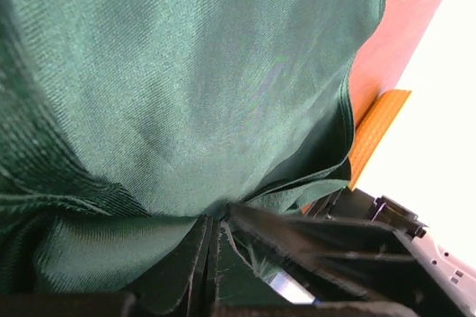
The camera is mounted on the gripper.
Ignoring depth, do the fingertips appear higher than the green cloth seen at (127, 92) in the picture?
no
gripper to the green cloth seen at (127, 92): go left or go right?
left
